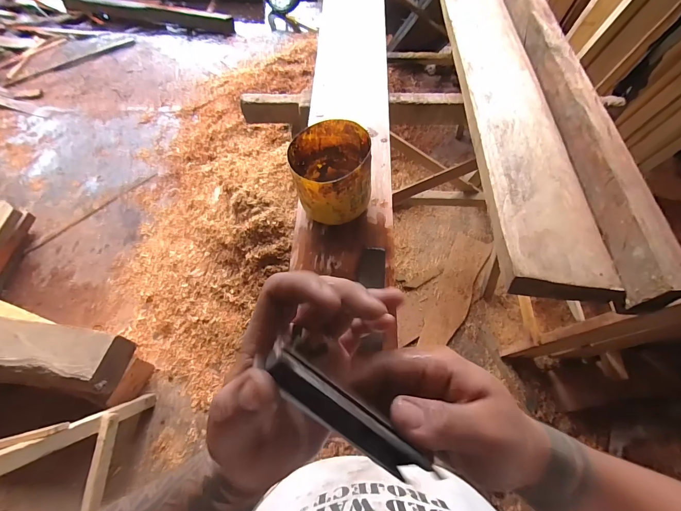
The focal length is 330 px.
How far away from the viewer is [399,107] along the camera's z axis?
3.613 feet

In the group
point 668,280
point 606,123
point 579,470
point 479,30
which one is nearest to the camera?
point 579,470

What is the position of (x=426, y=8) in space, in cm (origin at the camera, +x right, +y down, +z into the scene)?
(54.1, -155.7, 206.5)

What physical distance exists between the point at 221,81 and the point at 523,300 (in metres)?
2.530

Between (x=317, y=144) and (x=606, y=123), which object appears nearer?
(x=317, y=144)

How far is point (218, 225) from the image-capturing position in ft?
5.448

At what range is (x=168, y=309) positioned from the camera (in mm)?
1568

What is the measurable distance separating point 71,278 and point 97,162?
0.857 meters

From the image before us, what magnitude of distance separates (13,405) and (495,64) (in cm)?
227.8

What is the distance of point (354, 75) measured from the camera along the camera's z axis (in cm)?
103.6

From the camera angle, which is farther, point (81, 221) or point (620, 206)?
point (81, 221)

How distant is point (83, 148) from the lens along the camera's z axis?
2181 mm

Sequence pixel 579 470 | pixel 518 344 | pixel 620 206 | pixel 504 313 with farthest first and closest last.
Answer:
pixel 504 313
pixel 518 344
pixel 620 206
pixel 579 470

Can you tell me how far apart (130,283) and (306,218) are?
1.358 metres

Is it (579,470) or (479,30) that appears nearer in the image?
(579,470)

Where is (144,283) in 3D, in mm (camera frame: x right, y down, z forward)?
(-991, 139, 1656)

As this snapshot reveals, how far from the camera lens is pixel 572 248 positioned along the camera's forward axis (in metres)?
0.735

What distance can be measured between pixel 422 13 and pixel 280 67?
1.025 metres

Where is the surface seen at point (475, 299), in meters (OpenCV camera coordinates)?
(0.672, 0.219, 1.627)

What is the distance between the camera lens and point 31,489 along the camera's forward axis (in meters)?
1.284

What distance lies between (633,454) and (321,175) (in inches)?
69.63

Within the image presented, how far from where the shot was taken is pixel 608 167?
2.471 feet

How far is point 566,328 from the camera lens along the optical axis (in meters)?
1.164
